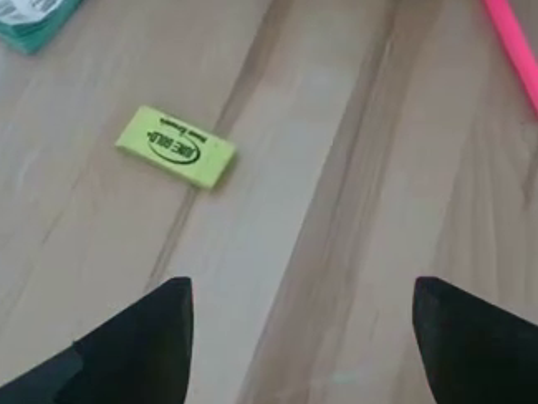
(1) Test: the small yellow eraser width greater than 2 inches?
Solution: Nope
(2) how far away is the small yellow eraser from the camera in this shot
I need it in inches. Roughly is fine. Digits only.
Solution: 8
